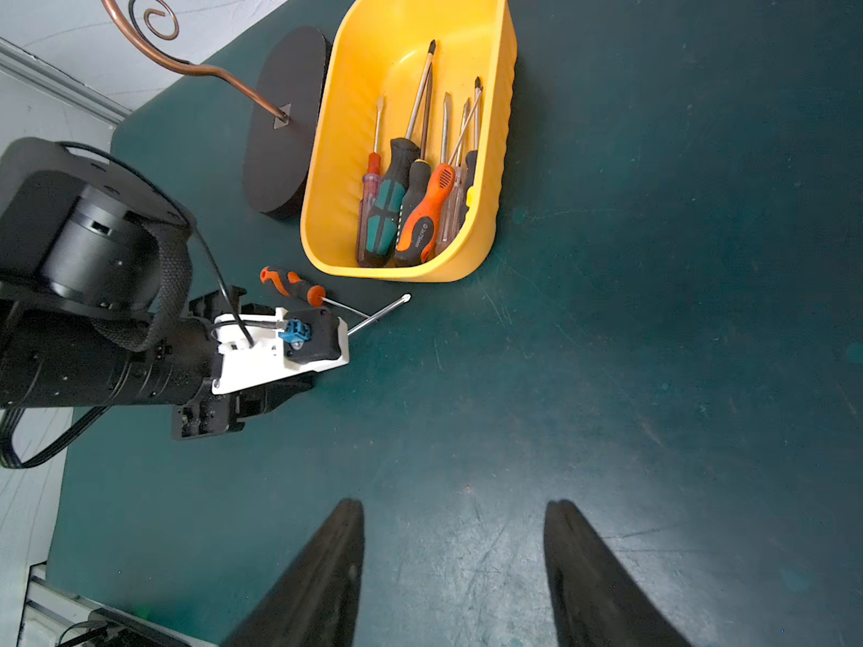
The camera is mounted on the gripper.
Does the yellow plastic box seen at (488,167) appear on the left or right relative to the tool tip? right
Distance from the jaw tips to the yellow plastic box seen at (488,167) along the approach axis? 220 mm
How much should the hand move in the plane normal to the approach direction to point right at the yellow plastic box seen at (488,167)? right 35 mm, then up 62 mm
